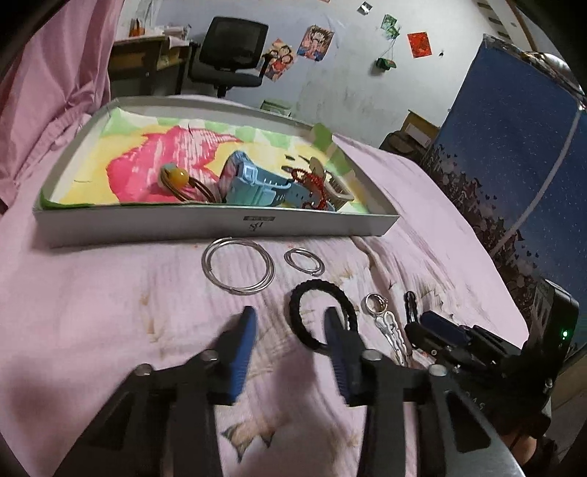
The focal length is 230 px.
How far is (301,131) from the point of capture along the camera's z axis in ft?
1.195

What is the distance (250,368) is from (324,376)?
0.042 metres

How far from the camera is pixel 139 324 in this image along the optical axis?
0.290ft

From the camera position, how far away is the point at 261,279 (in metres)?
0.143

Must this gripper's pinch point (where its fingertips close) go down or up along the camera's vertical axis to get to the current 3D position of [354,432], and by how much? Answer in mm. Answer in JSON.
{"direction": "down", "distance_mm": 57}

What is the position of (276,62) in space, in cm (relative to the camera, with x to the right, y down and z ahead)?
(-12.2, -167.7, 142.4)

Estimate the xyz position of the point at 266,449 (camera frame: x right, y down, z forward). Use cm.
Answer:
(-1.0, 7.8, 6.6)

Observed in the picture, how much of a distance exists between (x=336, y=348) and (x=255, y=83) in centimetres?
161.7

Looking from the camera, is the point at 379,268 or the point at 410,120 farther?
the point at 410,120

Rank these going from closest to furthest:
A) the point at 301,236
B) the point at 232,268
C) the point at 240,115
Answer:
the point at 232,268 < the point at 301,236 < the point at 240,115

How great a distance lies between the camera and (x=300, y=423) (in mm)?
81

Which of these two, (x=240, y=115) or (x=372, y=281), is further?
(x=240, y=115)

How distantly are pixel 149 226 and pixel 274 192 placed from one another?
0.310ft

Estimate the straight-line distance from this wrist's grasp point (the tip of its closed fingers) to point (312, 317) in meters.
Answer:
0.015

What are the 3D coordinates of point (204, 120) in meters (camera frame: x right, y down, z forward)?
(-0.129, -0.203, 0.278)

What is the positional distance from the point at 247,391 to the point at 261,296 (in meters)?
0.060

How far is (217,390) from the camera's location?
63mm

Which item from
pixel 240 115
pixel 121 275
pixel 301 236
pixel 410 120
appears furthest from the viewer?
pixel 410 120

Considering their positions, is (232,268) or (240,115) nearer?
(232,268)

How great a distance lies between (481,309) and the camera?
23.5 centimetres

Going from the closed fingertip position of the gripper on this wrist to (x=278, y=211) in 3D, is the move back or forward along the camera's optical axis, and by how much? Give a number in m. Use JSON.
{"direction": "forward", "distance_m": 0.027}

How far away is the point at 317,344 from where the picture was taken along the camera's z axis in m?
0.121

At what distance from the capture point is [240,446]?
0.210ft

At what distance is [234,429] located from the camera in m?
0.068

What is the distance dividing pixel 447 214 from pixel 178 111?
0.594m

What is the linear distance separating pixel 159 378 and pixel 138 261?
81mm

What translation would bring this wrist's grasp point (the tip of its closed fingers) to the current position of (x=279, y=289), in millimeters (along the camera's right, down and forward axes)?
(-7, -14, 12)
